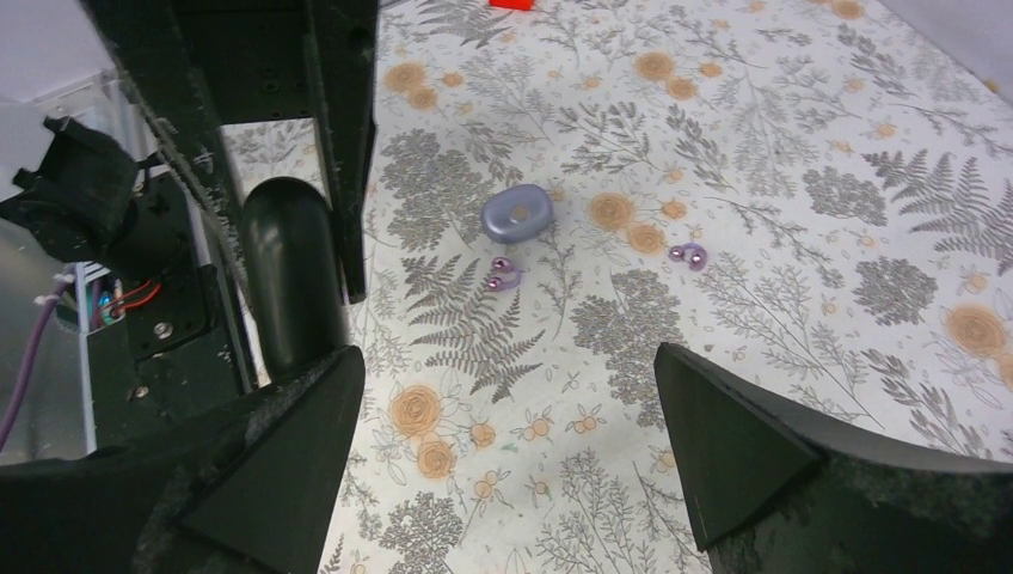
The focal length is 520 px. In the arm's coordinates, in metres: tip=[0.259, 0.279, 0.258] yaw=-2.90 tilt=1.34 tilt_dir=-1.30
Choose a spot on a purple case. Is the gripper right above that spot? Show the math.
Purple case: pixel (516, 213)
Going straight down, the gripper lands at: (548, 471)
Offset right in the image ≈ -0.020 m
Offset up in the image ≈ 0.205 m
Image right, in the arm's axes = (cos(yaw), sin(yaw)) = (cos(-2.90), sin(-2.90)) = (-0.971, -0.239)
Image up, in the arm's axes = (-sin(yaw), cos(yaw)) = (0.239, -0.971)
Move = offset right × image right + offset up × image up = -0.020 × (-0.971, -0.239) + 0.205 × (0.239, -0.971) = (0.068, -0.194) m
New position = tip + move = (0.259, 0.279) + (0.068, -0.194) = (0.327, 0.085) m
Distance to move = √(0.068² + (-0.194)²) = 0.206 m
Lined up (within 0.02 m)? 0.206 ≥ 0.02, so no
